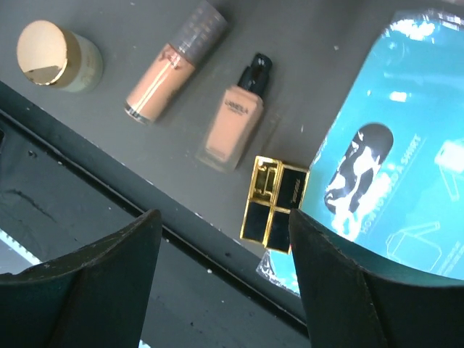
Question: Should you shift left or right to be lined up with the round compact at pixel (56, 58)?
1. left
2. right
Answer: 1

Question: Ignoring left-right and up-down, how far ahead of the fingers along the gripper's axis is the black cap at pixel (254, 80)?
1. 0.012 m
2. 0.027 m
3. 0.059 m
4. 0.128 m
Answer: 4

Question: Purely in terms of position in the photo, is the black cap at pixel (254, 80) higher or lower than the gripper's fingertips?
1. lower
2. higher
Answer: 2

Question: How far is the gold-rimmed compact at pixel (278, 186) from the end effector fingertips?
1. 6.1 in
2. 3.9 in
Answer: 2

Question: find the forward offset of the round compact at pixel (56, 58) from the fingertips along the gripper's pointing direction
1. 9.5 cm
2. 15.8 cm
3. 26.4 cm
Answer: 2

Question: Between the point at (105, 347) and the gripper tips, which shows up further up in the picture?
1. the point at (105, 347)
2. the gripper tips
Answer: 2

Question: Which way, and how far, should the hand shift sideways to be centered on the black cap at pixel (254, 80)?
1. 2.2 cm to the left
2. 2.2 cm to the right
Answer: 2

